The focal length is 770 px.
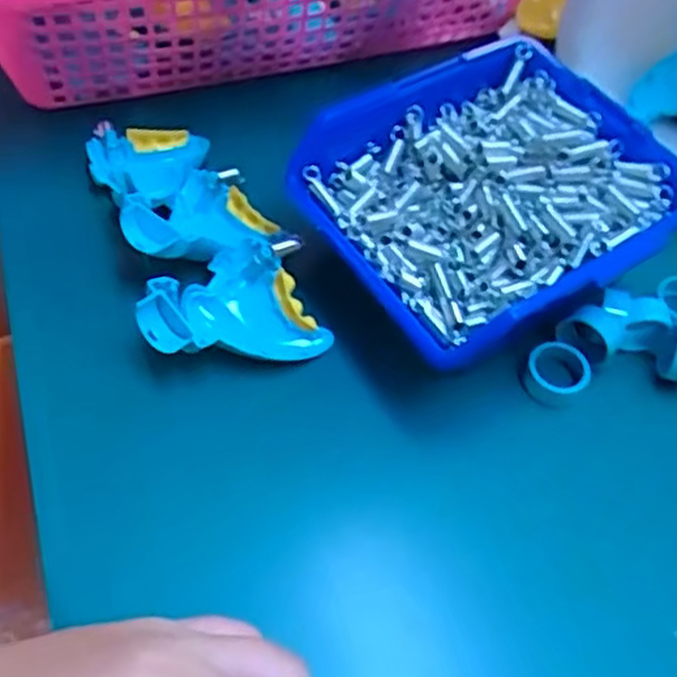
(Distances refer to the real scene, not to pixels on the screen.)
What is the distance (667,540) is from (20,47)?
0.350m

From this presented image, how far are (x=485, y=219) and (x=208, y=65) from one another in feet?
0.561

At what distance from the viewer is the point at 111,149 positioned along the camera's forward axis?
376 millimetres

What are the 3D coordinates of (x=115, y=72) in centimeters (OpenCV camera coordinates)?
(-11.1, -13.2, 38.6)

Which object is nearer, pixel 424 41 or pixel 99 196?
pixel 99 196

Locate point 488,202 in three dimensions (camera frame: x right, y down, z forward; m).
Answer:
(0.064, -0.058, 0.335)

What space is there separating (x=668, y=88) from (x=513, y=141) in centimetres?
12.3

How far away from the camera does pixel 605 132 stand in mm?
334

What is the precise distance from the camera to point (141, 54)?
1.245 feet

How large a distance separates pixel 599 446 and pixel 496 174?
12.4 cm

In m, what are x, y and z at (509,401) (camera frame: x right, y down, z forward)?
(0.073, 0.027, 0.329)

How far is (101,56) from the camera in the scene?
0.373 metres

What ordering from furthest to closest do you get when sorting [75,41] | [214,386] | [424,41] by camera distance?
[424,41], [75,41], [214,386]

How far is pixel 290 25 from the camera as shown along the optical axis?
1.281 feet

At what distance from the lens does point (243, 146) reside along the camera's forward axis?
1.390ft

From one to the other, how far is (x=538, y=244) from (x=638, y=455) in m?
0.096

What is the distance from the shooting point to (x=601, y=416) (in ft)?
1.068

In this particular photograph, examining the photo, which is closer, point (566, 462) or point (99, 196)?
point (566, 462)

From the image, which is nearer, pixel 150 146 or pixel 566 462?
pixel 566 462

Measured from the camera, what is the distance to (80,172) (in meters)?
0.371

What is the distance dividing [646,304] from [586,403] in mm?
48

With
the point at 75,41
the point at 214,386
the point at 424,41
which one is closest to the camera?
the point at 214,386

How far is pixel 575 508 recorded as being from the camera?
31.7 cm
